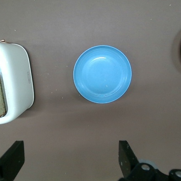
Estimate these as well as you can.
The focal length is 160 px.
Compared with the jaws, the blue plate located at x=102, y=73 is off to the right.
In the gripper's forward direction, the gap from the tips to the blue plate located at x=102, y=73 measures 40.6 cm.
